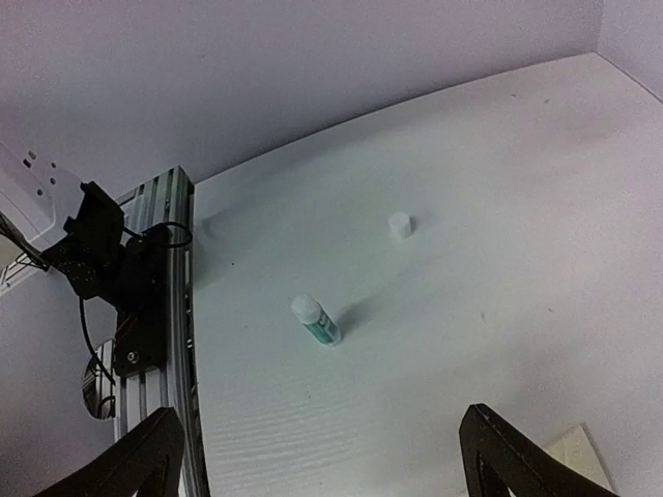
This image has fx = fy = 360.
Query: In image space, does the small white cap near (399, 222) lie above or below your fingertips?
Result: above
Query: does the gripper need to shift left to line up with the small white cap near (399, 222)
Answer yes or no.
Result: no
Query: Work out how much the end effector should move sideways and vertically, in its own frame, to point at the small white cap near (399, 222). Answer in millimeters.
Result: 74 mm right; 36 mm down
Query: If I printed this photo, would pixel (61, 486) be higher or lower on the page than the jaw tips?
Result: lower
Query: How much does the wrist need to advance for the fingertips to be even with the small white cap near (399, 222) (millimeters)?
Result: approximately 247 mm
